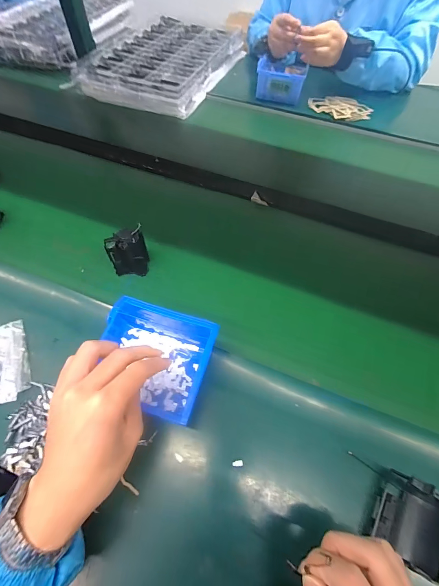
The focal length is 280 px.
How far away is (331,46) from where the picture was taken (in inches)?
25.80

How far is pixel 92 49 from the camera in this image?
0.763m

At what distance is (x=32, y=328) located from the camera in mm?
381

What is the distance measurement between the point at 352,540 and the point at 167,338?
263 millimetres

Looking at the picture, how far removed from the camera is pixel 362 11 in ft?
2.491

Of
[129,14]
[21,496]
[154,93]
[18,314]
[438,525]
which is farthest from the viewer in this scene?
[129,14]

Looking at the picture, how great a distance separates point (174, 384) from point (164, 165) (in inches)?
17.79

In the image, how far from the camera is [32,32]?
77.8 centimetres

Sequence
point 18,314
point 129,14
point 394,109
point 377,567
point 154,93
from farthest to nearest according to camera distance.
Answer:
1. point 129,14
2. point 394,109
3. point 154,93
4. point 18,314
5. point 377,567

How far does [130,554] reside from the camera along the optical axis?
0.286 m

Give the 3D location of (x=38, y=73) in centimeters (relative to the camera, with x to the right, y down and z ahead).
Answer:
(-49.3, -59.6, 77.3)

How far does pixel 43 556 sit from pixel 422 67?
1.184 m

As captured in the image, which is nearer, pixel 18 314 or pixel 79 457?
pixel 79 457

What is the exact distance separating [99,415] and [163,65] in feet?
2.816

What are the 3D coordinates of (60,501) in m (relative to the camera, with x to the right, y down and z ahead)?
(-0.116, 0.151, 0.206)

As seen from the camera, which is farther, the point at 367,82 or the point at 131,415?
the point at 367,82

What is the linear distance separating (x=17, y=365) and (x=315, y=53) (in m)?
0.834

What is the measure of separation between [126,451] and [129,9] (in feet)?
4.438

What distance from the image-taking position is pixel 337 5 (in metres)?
0.775

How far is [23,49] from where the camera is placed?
75.9 centimetres

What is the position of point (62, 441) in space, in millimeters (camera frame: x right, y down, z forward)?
(-119, 113, 214)

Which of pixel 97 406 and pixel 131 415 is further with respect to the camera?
pixel 131 415

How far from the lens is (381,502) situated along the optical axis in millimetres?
290
